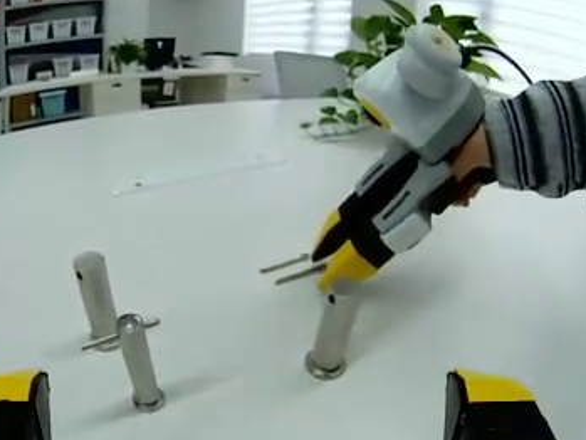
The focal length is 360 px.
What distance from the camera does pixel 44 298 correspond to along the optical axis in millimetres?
224

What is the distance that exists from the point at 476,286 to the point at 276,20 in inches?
153.68

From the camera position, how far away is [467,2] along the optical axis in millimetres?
1980

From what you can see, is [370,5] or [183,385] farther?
[370,5]

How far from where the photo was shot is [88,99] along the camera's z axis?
2.45m

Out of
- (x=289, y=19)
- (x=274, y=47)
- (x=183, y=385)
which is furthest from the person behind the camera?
(x=274, y=47)

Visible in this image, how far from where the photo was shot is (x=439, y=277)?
0.32 metres

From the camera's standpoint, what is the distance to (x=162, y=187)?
441mm

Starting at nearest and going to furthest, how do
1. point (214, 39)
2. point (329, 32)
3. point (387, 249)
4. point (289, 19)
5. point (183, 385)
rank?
point (183, 385) < point (387, 249) < point (329, 32) < point (289, 19) < point (214, 39)

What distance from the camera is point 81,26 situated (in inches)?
140.94

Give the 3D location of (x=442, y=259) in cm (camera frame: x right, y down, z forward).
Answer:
(15.7, 4.0, 34.9)

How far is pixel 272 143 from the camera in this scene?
681 millimetres

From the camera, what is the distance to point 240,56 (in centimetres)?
369.8

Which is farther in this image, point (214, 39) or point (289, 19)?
point (214, 39)

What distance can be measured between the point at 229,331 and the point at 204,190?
0.25 meters

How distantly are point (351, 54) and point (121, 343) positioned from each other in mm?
807

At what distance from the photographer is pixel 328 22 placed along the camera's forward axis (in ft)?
9.80

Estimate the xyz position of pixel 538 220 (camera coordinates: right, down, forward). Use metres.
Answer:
(0.408, 0.001, 0.487)

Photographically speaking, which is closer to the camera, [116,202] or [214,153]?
[116,202]

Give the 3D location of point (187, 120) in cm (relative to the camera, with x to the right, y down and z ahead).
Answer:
(-26.0, -25.3, 84.2)

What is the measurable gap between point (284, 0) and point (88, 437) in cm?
403.6

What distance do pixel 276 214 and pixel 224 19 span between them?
470.4 centimetres

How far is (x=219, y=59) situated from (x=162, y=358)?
3586 mm
